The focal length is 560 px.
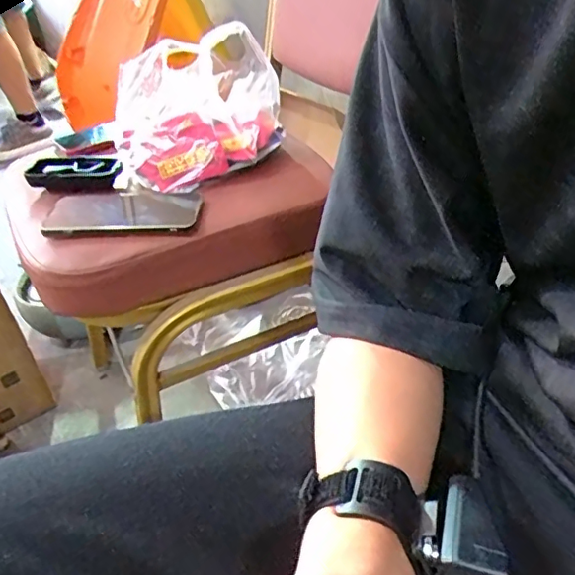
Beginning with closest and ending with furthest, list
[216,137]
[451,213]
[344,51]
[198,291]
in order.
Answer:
[451,213] → [198,291] → [216,137] → [344,51]

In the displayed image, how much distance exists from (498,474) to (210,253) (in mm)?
369

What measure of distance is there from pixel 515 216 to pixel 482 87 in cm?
7.5

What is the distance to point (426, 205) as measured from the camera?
337 millimetres

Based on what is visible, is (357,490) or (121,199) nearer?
(357,490)

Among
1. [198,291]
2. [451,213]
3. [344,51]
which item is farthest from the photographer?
[344,51]

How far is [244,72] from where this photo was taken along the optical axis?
784 millimetres

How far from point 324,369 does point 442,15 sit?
0.761ft

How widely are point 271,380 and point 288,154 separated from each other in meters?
0.480

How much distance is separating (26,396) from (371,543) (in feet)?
3.191

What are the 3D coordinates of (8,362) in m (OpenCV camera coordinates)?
(-0.504, 0.135, 1.004)

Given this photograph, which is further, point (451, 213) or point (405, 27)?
point (451, 213)

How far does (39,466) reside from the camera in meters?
0.329

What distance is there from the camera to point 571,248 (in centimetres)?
28.8

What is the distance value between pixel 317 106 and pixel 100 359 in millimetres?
769

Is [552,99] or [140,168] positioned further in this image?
[140,168]

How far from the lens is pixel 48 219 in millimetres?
595

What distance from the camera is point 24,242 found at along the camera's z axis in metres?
0.588

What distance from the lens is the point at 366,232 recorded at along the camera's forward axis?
0.367 m

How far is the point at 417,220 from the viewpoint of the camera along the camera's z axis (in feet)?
1.130

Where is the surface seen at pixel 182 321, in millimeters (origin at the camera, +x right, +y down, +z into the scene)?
(-114, 37, 603)

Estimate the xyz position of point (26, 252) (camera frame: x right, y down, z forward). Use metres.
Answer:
(-0.277, -0.037, 0.590)

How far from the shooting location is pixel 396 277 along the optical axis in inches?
14.44
